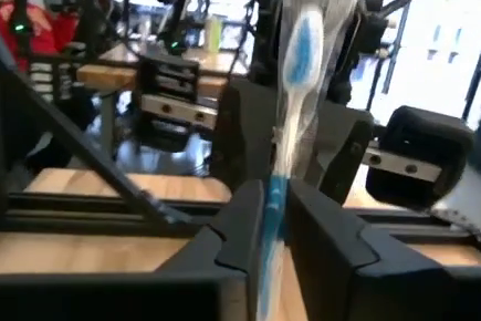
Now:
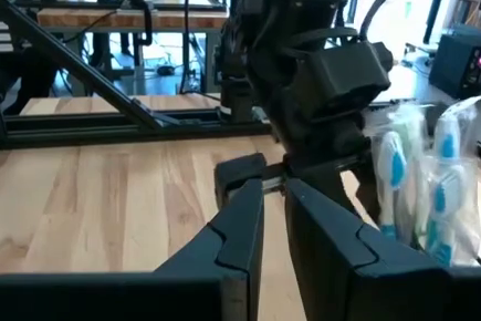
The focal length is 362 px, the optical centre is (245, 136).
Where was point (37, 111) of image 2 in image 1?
[45, 186]
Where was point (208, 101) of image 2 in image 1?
[226, 191]
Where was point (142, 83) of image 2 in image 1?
hidden
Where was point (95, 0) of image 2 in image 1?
[136, 60]
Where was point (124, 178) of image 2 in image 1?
hidden
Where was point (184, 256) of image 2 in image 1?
on the gripper
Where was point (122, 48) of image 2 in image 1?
hidden
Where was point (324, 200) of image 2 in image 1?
on the gripper
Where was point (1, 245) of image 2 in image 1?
out of view
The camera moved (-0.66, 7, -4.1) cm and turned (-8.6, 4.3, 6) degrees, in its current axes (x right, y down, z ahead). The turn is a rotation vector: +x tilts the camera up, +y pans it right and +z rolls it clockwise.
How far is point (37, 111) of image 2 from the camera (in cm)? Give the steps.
Same point in image 1: (45, 186)
Lens distortion: small
Corrected for the turn = (45, 186) rotated by (8.6, -4.3, -6) degrees = (15, 155)
Disparity in y = 155 - 111 = 44 px
Pixels from centre = 155 - 136 = 19 px
Depth = (focal length * move down - pixels from centre * move ahead) / disparity = (362 * 7 - 19 * (-4.1)) / 44 = (2534 - (-77.9)) / 44 = 2611.9 / 44 = 59.4 cm
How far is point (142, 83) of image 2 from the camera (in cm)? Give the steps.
Same point in image 1: hidden, so can't triangulate
Estimated depth ≈ 253.8 cm
